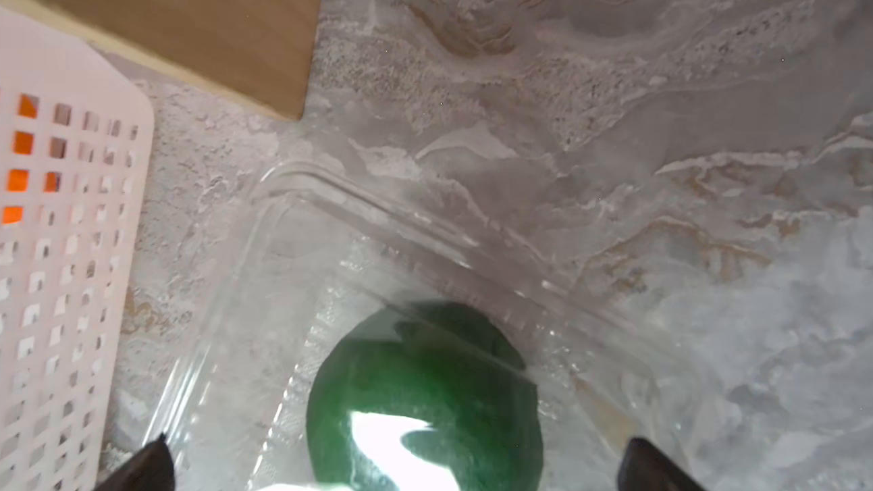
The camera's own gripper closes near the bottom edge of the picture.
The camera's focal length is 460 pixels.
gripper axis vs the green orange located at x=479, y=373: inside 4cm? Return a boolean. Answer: true
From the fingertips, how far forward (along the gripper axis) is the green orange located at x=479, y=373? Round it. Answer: The green orange located at x=479, y=373 is 3cm ahead.
